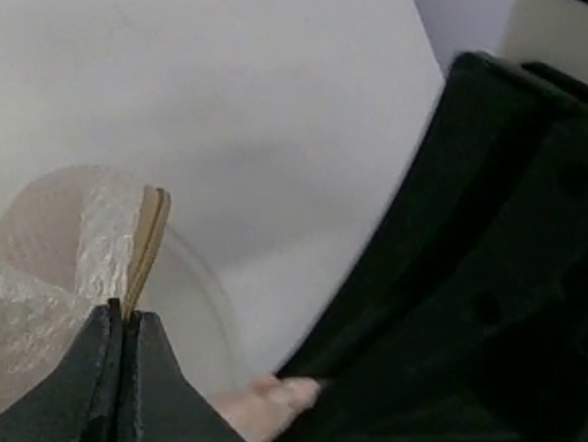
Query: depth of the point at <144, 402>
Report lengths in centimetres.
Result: 9.5 cm from the camera.
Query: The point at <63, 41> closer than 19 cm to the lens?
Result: no
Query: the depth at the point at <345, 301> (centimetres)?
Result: About 19.8 cm from the camera.
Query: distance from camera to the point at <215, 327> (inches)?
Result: Roughly 16.4 in from the viewpoint.
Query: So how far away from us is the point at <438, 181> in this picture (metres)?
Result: It's roughly 0.194 m from the lens.
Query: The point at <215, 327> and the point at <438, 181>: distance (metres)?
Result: That's roughly 0.244 m.
